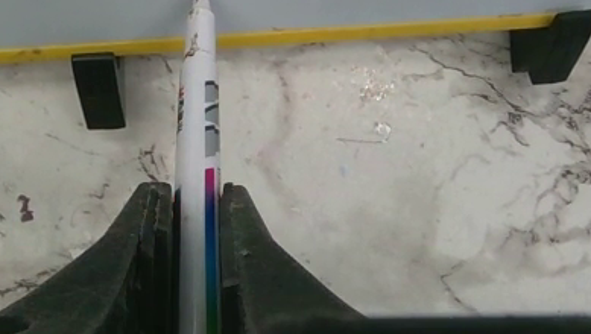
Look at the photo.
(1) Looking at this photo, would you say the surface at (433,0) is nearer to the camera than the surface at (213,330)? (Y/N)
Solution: N
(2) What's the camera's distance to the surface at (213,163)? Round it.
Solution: 14 centimeters
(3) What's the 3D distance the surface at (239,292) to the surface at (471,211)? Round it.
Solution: 19 centimeters
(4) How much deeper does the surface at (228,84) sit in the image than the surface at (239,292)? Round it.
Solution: 15 centimeters
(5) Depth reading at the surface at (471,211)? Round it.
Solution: 26 centimeters
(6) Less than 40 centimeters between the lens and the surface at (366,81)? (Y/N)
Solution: Y
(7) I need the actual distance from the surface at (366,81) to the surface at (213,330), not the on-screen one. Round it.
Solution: 15 centimeters
